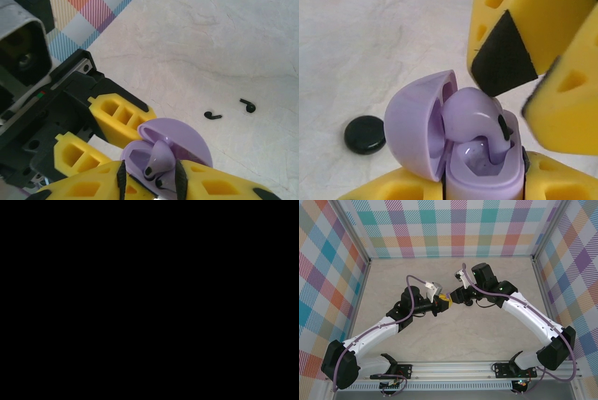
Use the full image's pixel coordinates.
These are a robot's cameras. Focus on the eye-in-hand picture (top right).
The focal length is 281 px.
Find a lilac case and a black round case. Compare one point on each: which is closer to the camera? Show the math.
Lilac case: pixel (473, 196), depth ≈ 6.2 cm
Black round case: pixel (365, 134), depth ≈ 32.6 cm
Depths: 6.2 < 32.6
Closer to the camera: lilac case
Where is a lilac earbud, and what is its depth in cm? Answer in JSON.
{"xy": [469, 114], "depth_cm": 7.2}
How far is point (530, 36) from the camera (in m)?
0.091
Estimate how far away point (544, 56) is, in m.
0.097
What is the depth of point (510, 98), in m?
0.485
